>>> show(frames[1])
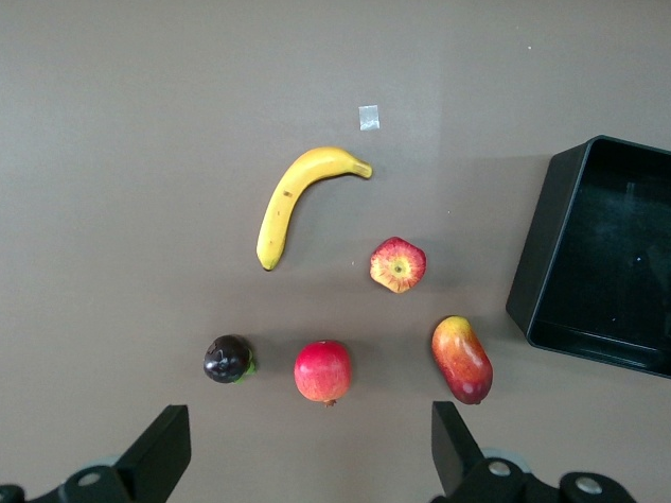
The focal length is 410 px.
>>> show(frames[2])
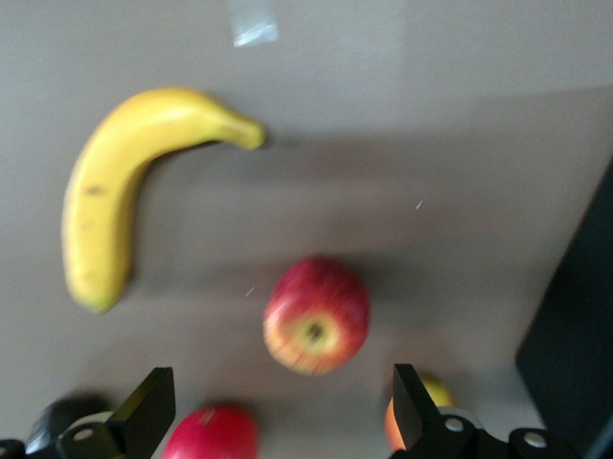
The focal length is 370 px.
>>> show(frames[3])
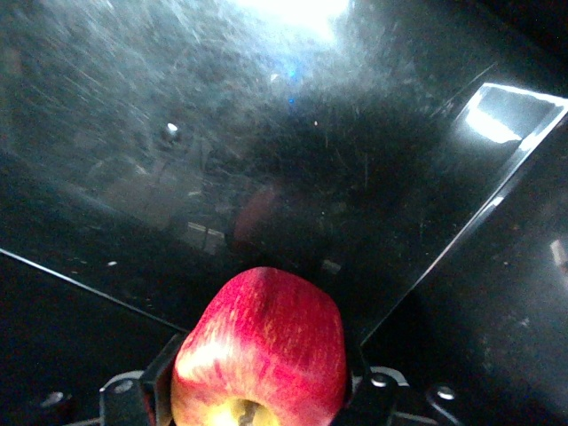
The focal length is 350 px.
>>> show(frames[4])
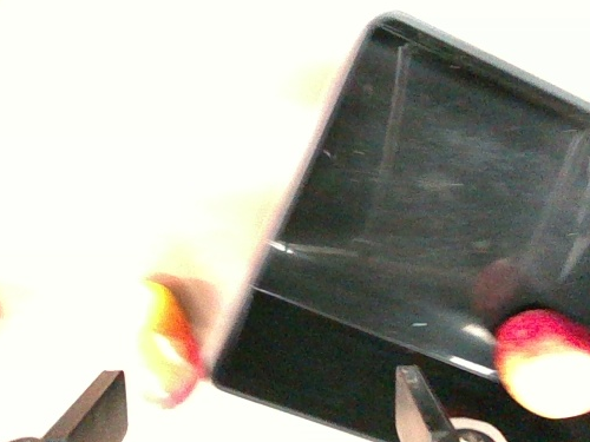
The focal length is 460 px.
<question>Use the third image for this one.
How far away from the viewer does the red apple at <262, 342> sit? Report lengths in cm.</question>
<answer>11.0 cm</answer>
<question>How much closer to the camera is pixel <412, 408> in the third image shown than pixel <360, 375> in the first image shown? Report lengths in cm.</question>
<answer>47.6 cm</answer>
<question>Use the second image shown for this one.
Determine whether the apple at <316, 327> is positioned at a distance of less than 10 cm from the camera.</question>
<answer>no</answer>
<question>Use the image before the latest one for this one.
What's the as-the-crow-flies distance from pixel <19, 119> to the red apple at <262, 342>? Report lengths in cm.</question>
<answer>16.0 cm</answer>
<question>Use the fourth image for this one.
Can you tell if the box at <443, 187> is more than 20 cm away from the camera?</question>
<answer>yes</answer>
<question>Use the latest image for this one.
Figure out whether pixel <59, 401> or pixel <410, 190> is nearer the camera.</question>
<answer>pixel <410, 190></answer>
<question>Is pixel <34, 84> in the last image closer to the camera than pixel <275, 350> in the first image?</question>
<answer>yes</answer>
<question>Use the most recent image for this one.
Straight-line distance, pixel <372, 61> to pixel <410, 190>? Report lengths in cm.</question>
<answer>9.6 cm</answer>
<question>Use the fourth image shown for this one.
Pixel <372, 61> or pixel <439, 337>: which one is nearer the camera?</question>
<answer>pixel <372, 61></answer>
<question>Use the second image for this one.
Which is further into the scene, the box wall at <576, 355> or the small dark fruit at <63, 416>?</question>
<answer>the small dark fruit</answer>
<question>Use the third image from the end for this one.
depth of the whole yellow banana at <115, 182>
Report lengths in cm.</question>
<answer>23.3 cm</answer>
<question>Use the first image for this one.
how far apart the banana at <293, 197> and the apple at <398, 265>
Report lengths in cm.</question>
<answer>15.3 cm</answer>
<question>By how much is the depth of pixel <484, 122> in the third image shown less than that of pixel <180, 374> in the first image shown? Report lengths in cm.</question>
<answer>43.8 cm</answer>
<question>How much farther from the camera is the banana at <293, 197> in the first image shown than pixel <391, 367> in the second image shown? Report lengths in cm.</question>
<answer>20.2 cm</answer>
